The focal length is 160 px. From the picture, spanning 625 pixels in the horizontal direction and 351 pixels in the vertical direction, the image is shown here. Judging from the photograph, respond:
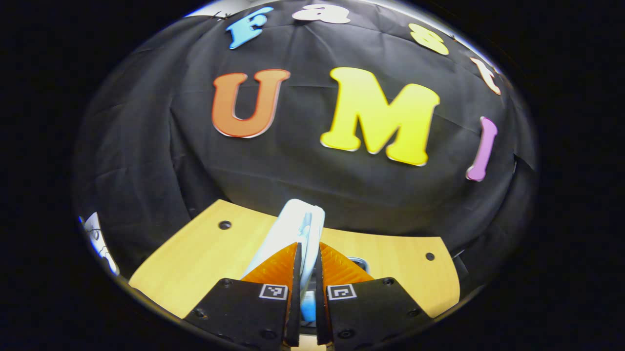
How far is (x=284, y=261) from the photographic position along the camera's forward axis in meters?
0.104

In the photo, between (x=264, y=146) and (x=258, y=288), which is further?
(x=264, y=146)

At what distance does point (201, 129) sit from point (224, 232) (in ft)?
1.581

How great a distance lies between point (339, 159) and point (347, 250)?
0.362 meters

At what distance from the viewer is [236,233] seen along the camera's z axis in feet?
1.599

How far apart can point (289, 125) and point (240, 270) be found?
0.527 m

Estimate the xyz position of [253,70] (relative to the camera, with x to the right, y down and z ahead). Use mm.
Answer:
(-208, -436, 405)

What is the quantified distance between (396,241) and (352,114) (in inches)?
22.74

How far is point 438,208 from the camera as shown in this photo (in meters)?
0.477

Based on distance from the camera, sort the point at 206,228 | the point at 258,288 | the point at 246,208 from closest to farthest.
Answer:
the point at 258,288 → the point at 206,228 → the point at 246,208

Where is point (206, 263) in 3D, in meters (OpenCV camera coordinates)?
(-0.319, 0.295, 0.330)

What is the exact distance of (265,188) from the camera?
569 millimetres

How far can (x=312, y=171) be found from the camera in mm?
509

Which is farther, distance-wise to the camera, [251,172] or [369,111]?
[251,172]

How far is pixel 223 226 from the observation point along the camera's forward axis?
0.499 meters

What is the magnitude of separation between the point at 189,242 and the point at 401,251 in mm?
787

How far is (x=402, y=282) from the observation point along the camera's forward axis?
34.1 centimetres

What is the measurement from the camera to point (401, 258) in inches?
17.48

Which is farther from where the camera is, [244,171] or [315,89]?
[244,171]

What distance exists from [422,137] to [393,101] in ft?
0.520

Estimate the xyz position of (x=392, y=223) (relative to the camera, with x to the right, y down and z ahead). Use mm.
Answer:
(326, 206, 540)

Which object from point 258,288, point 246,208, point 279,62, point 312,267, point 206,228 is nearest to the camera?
point 258,288

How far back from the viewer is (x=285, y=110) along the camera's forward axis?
0.448m
